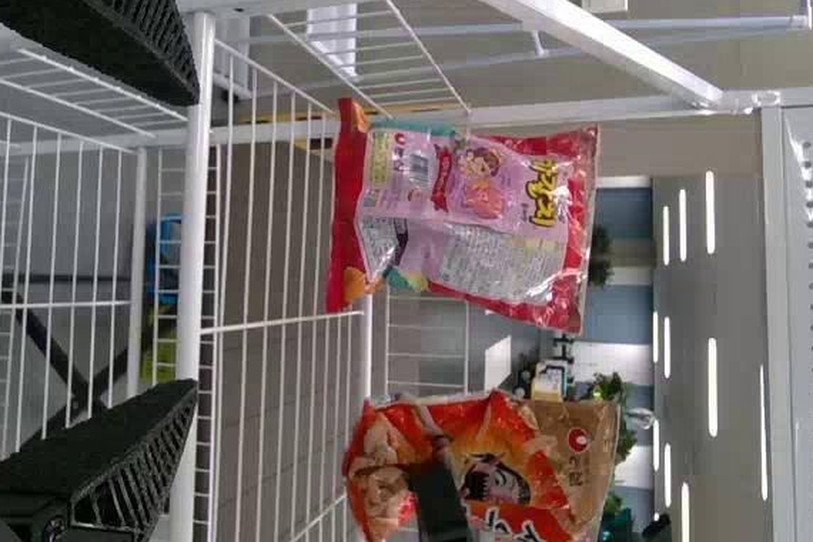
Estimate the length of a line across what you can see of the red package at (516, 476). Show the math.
True size ≈ 18.2 cm
Opposite edges: (349, 450), (607, 491)
Size in pixels = √((607 - 349)² + (491 - 450)²) = 261 px
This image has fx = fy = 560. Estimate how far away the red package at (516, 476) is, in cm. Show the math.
Distance = focal length · true size / size in pixels = 560 · 18.2 / 261 = 39.0 cm
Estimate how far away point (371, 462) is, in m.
0.402
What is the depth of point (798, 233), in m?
0.438
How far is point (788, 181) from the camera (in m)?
0.443
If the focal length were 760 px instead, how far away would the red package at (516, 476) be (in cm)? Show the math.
Distance = focal length · true size / size in pixels = 760 · 18.2 / 261 = 53.0 cm
